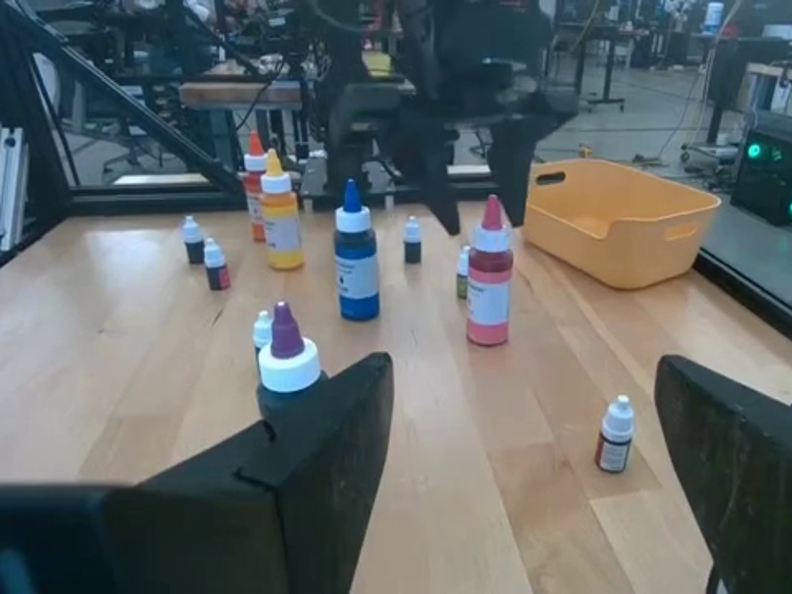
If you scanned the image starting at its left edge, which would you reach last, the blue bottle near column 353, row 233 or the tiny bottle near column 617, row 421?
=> the tiny bottle
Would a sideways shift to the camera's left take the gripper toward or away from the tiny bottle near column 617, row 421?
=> away from
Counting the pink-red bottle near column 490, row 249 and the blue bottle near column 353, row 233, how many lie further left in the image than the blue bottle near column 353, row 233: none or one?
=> none
